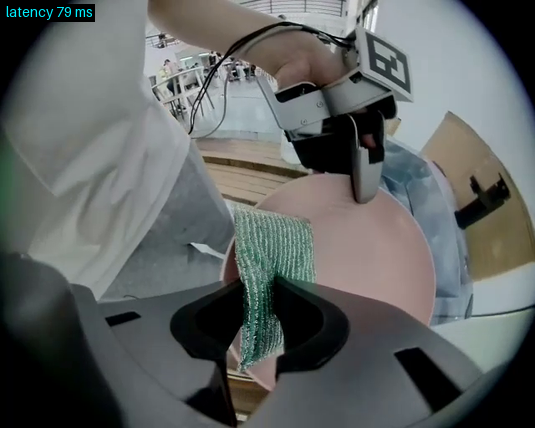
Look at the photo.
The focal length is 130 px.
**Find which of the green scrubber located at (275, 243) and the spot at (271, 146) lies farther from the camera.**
The spot at (271, 146).

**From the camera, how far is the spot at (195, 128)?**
138.2 cm.

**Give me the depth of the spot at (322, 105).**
8.1 cm.

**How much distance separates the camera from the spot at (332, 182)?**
13.5 cm.

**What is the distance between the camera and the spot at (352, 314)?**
4.4 cm.

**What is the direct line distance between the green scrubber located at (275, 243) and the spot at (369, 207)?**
13.3 cm.

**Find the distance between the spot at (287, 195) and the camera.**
13.9 cm.

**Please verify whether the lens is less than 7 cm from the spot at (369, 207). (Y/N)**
N.

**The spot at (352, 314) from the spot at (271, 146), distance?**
129.5 cm.

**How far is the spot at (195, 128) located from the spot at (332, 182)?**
195.3 cm.

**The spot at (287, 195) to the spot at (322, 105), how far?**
9.4 cm.

